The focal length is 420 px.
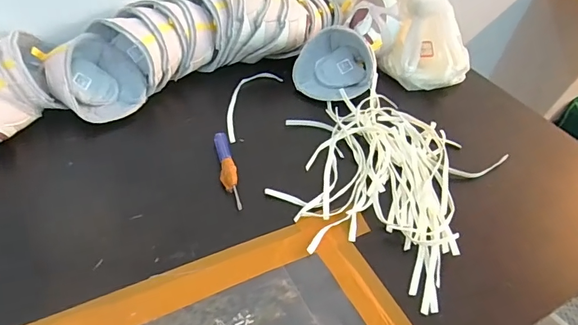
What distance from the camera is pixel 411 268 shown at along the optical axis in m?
0.44

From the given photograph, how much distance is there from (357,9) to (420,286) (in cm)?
48.2

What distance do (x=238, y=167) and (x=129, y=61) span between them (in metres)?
0.24

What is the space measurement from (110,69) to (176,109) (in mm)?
111

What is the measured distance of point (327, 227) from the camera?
1.514 ft

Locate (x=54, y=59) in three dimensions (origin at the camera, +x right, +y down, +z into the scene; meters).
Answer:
(-0.298, -0.131, 0.537)

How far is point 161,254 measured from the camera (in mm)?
426

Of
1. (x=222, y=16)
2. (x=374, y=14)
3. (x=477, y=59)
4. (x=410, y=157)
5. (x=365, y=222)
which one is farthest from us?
(x=477, y=59)

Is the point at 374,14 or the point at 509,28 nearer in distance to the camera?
the point at 374,14

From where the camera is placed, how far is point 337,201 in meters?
0.49

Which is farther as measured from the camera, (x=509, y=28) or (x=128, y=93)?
(x=509, y=28)

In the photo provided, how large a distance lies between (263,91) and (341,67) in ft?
0.43

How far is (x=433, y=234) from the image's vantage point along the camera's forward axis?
46.5 cm

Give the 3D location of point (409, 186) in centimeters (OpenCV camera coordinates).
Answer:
(14.7, 3.0, 51.5)

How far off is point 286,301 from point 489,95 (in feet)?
1.63

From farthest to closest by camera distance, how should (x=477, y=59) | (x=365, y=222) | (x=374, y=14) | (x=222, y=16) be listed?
(x=477, y=59) → (x=374, y=14) → (x=222, y=16) → (x=365, y=222)

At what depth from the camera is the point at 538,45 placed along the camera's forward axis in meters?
1.30

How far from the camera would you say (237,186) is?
0.50 meters

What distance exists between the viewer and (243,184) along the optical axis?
0.51 m

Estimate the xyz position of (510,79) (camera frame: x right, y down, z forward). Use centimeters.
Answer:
(76.7, -28.9, 146.4)

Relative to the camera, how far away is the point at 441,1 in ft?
2.22

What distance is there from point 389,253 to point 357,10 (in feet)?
1.44

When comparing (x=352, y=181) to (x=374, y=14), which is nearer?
(x=352, y=181)
